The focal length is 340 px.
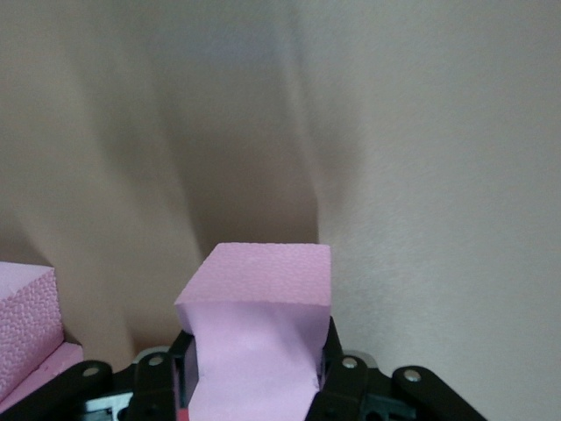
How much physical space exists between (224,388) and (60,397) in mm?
63

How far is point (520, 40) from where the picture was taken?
16.2 centimetres

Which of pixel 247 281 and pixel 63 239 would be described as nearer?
pixel 247 281

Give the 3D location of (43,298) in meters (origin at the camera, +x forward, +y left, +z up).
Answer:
(0.219, 0.156, -0.055)

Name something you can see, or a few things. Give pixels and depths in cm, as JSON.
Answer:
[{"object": "pink cube", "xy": [259, 329], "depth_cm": 13.0}]

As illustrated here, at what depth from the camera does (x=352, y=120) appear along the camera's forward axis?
0.18 meters

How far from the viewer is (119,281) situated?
0.737ft

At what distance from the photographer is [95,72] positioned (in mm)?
185

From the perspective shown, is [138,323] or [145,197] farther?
[138,323]

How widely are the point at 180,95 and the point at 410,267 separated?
0.541 ft

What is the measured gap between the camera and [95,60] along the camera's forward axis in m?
0.18

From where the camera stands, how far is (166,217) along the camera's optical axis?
0.21 m

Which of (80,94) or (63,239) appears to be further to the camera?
(63,239)

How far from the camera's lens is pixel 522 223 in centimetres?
18.9

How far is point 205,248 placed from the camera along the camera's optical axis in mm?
212

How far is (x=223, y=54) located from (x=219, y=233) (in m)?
0.10

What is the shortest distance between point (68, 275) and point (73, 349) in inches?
2.24

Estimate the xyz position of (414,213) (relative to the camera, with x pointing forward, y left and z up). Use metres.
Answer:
(0.193, -0.075, 0.000)
